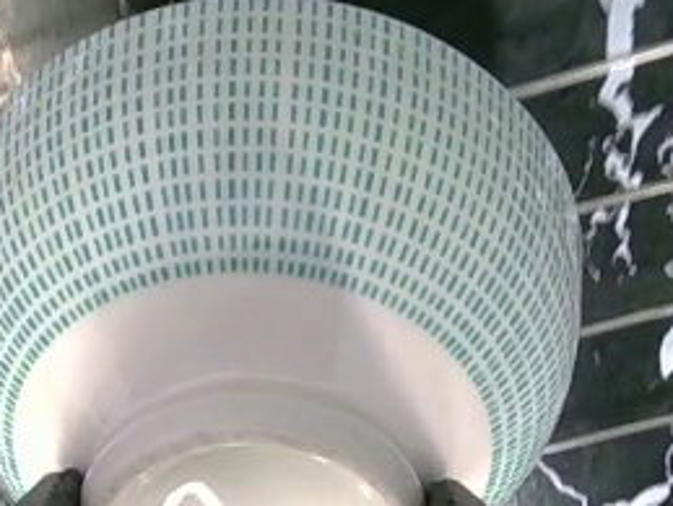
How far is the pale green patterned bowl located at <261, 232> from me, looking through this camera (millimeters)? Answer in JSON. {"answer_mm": 133}
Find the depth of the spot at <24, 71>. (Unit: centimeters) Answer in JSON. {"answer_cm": 23}
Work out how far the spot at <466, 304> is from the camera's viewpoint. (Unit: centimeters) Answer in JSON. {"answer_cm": 14}
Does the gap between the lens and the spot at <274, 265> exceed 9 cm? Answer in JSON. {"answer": true}
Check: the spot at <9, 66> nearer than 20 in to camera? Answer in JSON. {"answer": true}
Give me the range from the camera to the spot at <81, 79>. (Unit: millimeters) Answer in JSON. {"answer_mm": 149}
